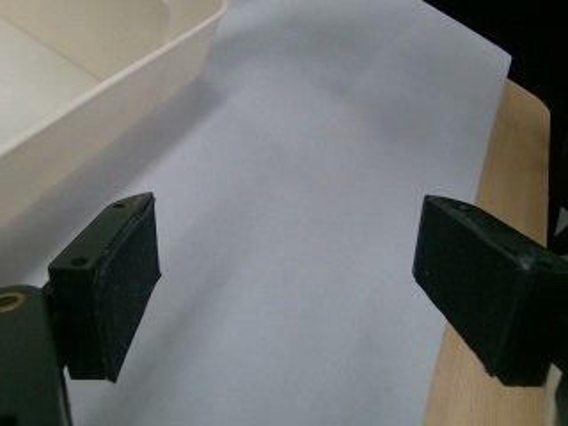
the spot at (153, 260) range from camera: 102 millimeters
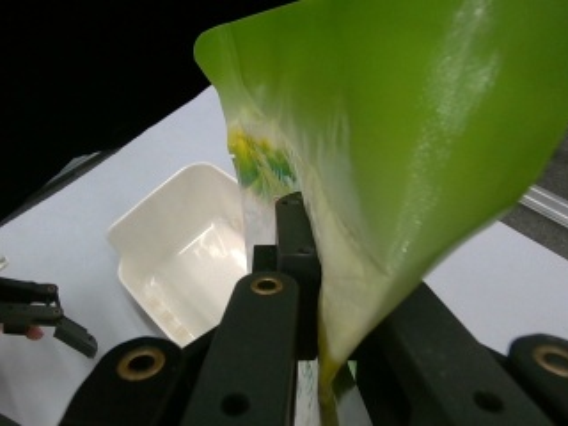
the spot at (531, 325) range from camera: 345 millimeters
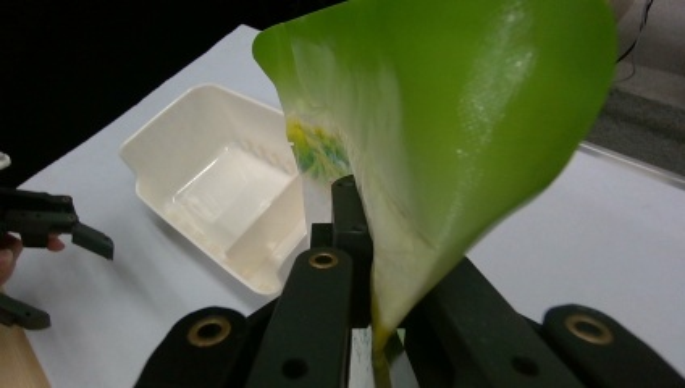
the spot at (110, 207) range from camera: 440 millimeters
